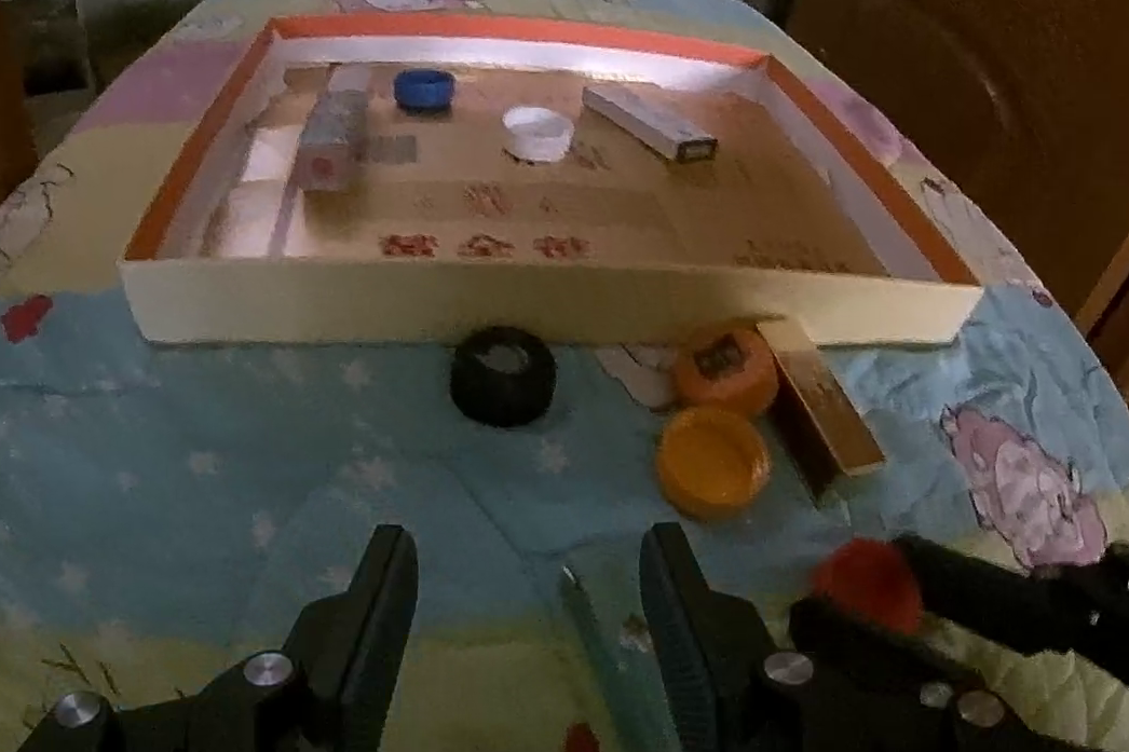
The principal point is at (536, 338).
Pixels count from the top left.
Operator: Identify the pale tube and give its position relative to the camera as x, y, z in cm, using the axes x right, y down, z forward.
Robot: [2.4, 7.4, 12.0]
